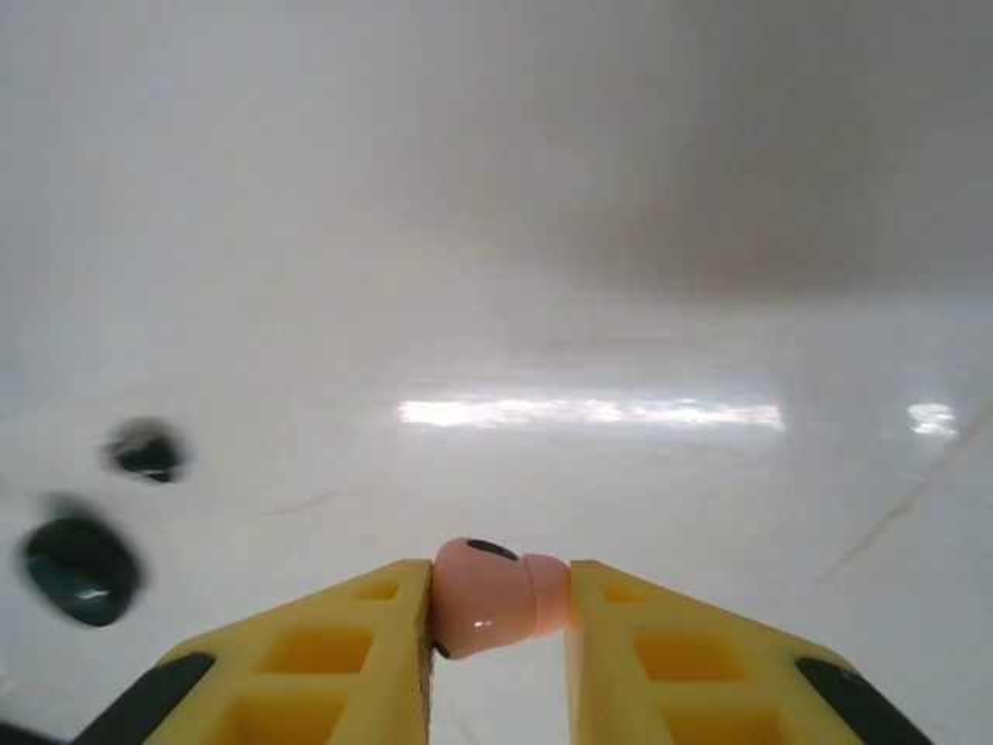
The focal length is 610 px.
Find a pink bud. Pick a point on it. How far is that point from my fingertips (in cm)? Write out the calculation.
Where the fingertips would meet: pixel (502, 590), depth ≈ 9.4 cm
Pink bud: pixel (491, 595), depth ≈ 8.1 cm
Forward = object depth - fingertip depth = 8.1 - 9.4 = -1.3 cm
Right of the fingertips ≈ -0.2 cm
Down from the fingertips ≈ -0.4 cm
Total distance = √(forward² + right² + down²) = √((-1.3)² + (-0.2)² + (-0.4)²) = 1.4 cm
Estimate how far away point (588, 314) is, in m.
0.128
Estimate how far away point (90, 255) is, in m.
0.169
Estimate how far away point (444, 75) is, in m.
0.115
